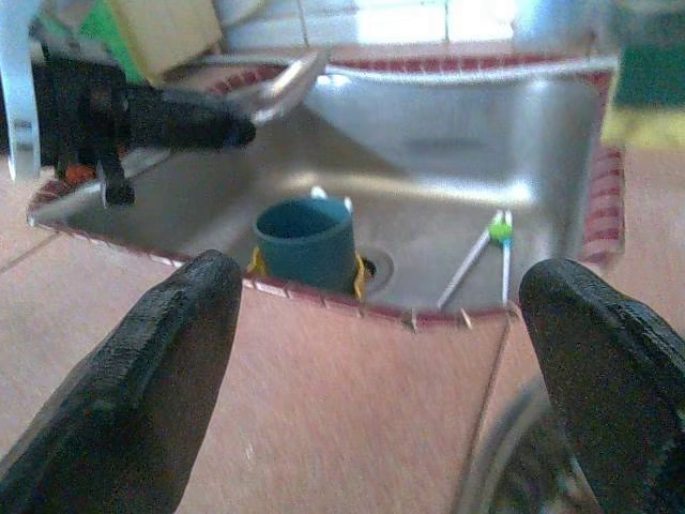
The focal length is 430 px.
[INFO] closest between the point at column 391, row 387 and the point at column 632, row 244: the point at column 391, row 387
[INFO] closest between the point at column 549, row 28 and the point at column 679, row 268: the point at column 679, row 268
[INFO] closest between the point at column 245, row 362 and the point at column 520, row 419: the point at column 520, row 419
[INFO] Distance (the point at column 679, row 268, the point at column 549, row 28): 29.3 cm
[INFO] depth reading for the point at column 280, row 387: 16.5 cm
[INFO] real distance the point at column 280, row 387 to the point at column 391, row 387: 4.2 cm
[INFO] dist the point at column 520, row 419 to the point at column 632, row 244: 11.3 cm
